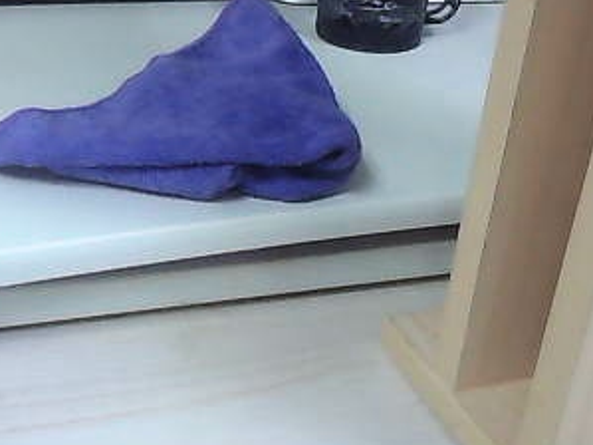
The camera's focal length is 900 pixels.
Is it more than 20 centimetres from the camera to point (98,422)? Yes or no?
Yes.
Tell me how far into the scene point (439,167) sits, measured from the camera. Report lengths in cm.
44.6
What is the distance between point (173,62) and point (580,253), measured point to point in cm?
22.7
